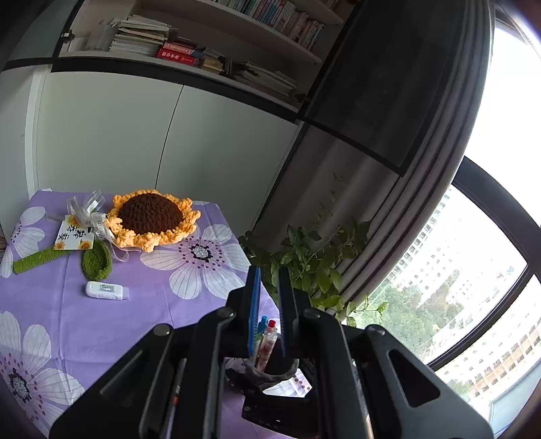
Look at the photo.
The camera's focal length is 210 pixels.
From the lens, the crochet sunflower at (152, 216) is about 34.3 centimeters away.
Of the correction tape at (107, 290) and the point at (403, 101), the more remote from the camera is the point at (403, 101).
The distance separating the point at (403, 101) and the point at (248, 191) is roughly 76.5 centimeters.
